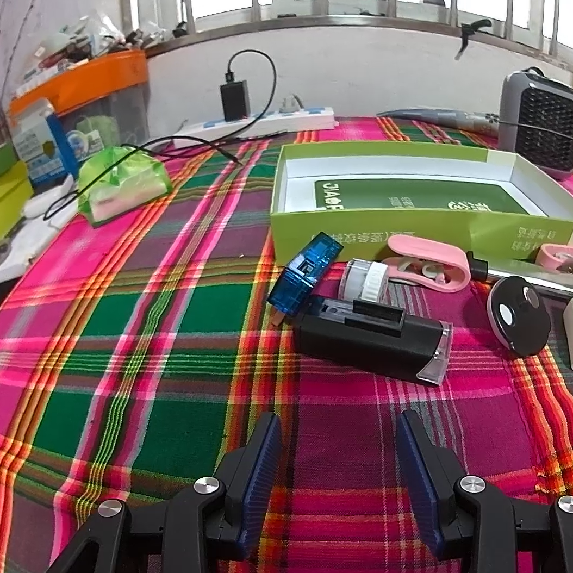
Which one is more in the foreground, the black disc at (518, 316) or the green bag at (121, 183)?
the black disc

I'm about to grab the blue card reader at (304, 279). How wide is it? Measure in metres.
about 0.015 metres

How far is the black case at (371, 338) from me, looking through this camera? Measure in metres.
about 0.133 metres

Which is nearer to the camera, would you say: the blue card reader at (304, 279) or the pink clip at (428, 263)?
the blue card reader

